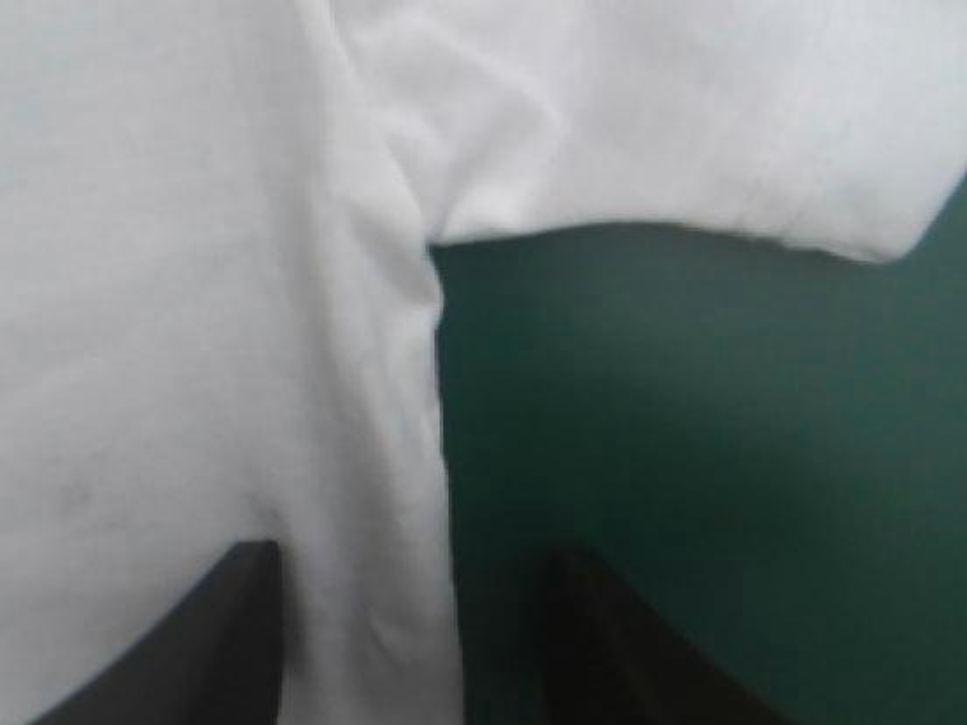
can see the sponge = No
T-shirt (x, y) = (x=109, y=314)
